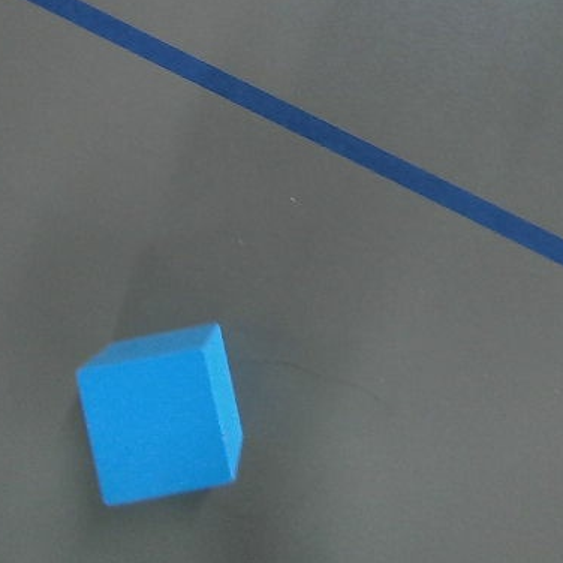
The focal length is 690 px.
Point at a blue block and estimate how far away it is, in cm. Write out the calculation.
Pixel: (157, 402)
Endpoints: (145, 337), (176, 492)
Size in the image = √((176 - 145)² + (492 - 337)²) = 158 px
Physical size ≈ 6.1 cm
Distance from the camera = focal length · physical size / size in the image = 690 · 6.1 / 158 = 26.6 cm
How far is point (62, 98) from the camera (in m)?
0.30
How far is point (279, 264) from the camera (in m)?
0.30
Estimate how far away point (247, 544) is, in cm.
30.2
